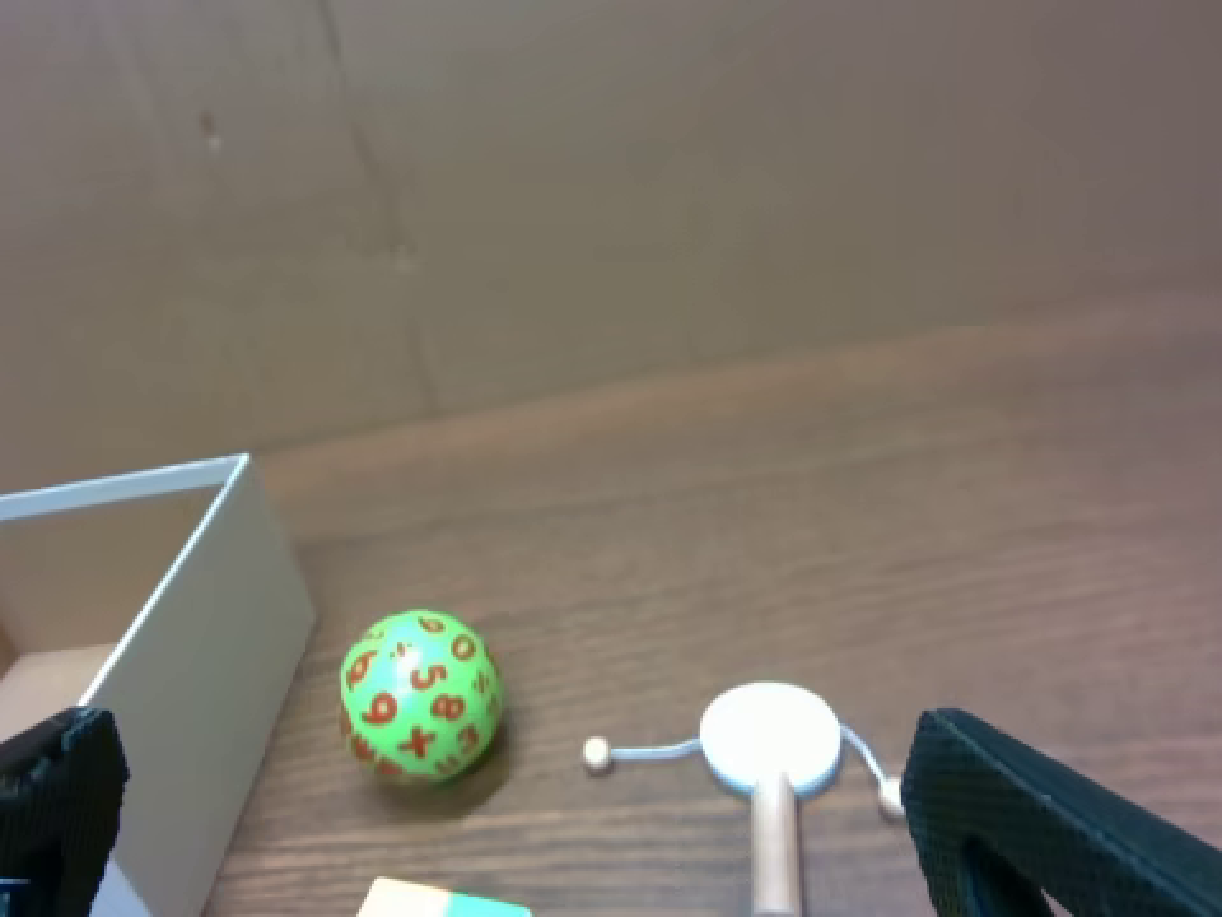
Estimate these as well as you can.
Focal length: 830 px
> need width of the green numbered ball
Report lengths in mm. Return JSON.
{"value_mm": 61}
